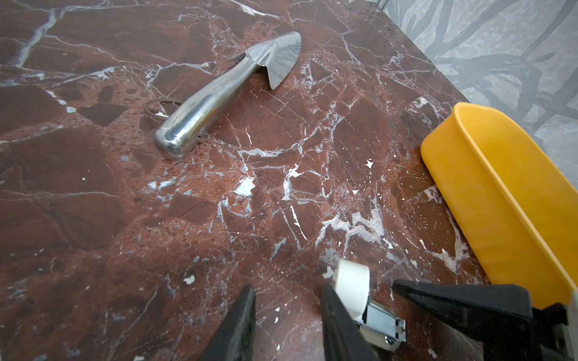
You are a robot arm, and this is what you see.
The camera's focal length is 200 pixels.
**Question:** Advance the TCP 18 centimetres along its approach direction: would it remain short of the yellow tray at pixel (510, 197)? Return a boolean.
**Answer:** False

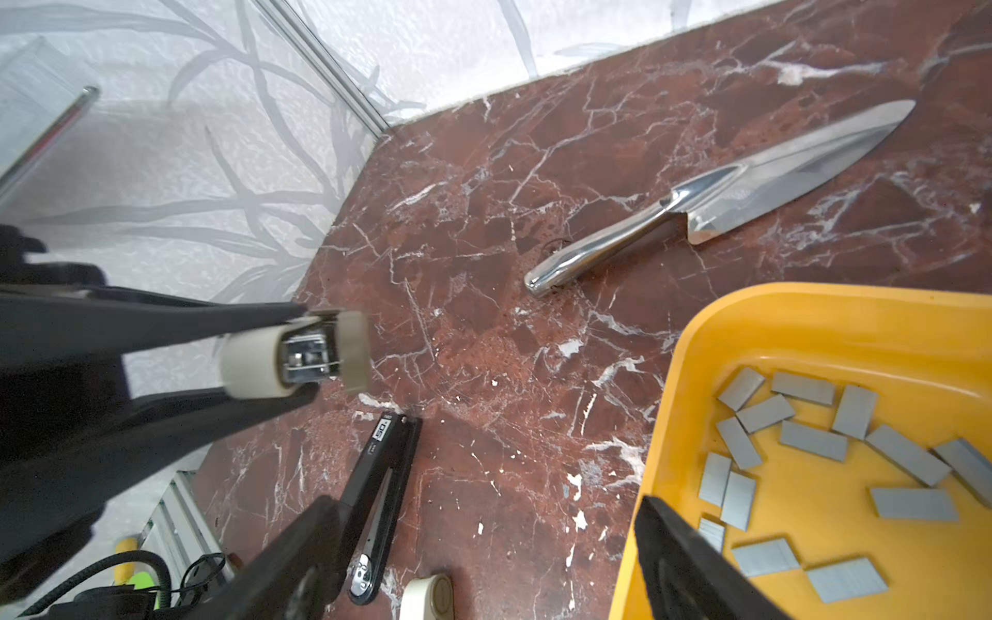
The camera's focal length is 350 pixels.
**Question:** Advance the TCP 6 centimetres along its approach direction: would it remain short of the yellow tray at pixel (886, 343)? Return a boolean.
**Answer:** True

